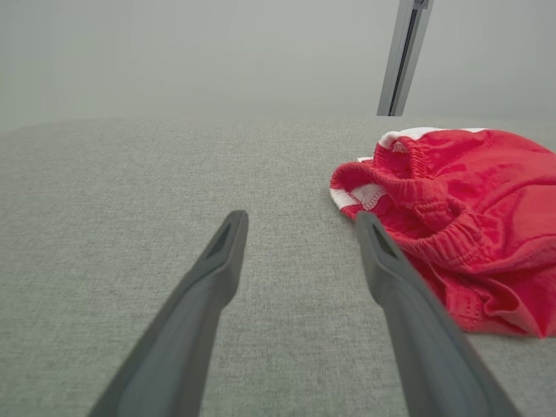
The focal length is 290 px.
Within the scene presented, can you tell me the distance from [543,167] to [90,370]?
11.12 inches

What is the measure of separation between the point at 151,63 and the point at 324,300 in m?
0.644

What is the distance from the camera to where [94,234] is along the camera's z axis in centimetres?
20.3

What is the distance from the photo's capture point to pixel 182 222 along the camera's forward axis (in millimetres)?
207

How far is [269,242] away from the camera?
18.7cm

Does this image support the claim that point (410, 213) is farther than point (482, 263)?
Yes

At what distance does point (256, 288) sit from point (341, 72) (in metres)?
0.572

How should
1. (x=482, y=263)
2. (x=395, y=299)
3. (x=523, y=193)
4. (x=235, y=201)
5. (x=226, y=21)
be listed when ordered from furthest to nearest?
(x=226, y=21) → (x=235, y=201) → (x=523, y=193) → (x=482, y=263) → (x=395, y=299)

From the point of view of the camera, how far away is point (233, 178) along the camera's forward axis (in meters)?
0.244

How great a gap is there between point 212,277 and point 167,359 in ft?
0.072

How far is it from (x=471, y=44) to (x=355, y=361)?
69.6 centimetres

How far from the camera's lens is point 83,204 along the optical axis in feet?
0.748

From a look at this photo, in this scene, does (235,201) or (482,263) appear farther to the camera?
(235,201)

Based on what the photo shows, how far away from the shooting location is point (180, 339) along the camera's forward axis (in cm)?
6.5

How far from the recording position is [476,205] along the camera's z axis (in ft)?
0.508

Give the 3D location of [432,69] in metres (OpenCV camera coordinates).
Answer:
(0.344, -0.310, 0.578)

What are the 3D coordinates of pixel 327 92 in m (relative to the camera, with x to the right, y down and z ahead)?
(0.113, -0.263, 0.624)

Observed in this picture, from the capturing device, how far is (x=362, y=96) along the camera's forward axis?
62.5 centimetres

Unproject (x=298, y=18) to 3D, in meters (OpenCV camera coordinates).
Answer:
(0.040, -0.374, 0.537)

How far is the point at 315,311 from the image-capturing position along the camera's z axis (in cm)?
15.1

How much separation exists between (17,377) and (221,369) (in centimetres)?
9.5

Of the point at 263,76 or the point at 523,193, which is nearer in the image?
the point at 523,193

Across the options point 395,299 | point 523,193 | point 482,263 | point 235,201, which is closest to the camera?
point 395,299
